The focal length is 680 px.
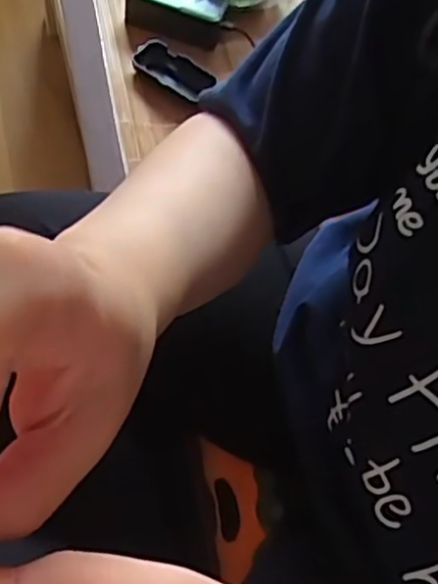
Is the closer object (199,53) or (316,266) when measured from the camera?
(316,266)

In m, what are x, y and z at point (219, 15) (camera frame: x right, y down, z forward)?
(-0.001, -0.352, 0.864)

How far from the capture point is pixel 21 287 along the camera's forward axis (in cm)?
13.9

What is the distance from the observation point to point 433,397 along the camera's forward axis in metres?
0.349

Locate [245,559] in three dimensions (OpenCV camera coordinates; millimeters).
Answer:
(22, 225, 575)

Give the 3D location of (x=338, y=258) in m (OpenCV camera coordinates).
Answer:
(0.092, -0.027, 0.538)

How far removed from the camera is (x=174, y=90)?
2.798 feet

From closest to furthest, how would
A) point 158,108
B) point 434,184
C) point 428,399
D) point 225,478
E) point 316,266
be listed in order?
point 434,184 < point 428,399 < point 316,266 < point 225,478 < point 158,108

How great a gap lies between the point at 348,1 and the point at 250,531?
425mm

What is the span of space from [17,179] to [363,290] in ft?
3.559

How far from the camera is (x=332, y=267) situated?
535 millimetres

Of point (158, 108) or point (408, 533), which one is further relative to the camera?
point (158, 108)

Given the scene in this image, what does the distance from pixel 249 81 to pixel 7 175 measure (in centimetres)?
102.4

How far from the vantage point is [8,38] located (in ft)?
4.500

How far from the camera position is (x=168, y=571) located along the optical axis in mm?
185

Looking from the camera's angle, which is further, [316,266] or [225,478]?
[225,478]

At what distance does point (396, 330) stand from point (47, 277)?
245 mm

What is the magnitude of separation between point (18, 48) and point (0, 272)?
1405mm

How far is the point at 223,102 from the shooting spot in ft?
1.318

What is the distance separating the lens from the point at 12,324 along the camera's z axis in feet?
0.448

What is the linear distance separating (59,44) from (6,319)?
1463 millimetres

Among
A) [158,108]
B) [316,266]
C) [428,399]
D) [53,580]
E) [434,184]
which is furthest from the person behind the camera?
[158,108]

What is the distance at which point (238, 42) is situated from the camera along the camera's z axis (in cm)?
89.0
